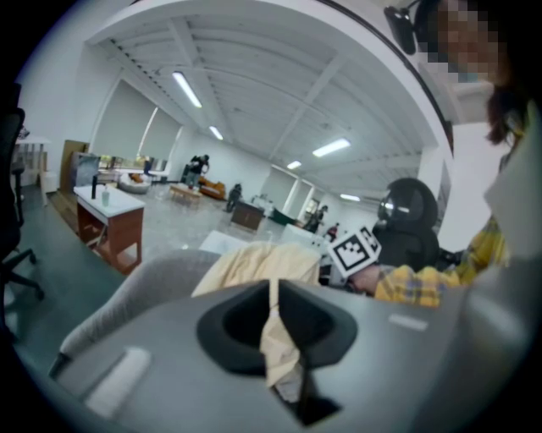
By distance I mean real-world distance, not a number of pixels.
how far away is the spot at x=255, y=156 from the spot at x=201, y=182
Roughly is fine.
8ft or so.

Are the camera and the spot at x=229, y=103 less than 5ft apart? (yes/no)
no

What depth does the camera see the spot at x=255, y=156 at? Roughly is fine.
It's 17ft away.

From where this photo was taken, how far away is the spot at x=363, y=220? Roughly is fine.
15ft.

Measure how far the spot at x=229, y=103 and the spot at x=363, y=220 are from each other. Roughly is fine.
About 19ft.

